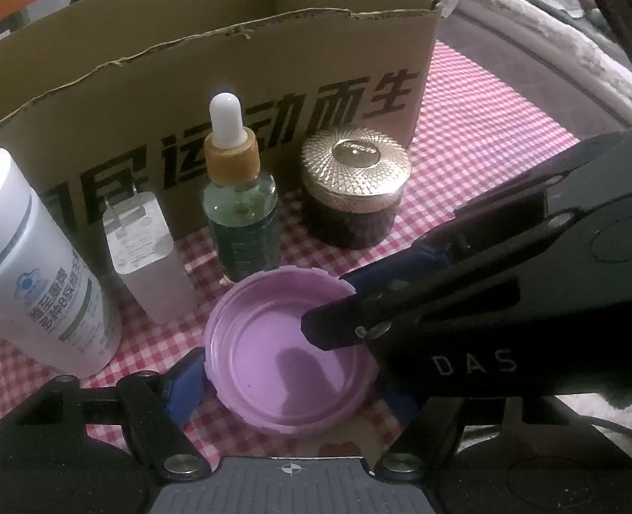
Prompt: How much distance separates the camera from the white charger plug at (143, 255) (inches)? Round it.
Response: About 5 inches.

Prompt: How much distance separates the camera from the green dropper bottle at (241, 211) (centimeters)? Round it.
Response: About 14 centimeters.

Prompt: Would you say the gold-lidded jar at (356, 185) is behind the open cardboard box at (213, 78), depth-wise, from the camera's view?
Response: Yes.

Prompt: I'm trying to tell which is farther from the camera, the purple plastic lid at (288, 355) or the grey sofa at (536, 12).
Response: The grey sofa.

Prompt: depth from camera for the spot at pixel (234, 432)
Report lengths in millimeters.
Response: About 139 millimeters.

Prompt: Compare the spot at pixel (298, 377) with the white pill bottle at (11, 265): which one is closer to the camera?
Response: The white pill bottle at (11, 265).

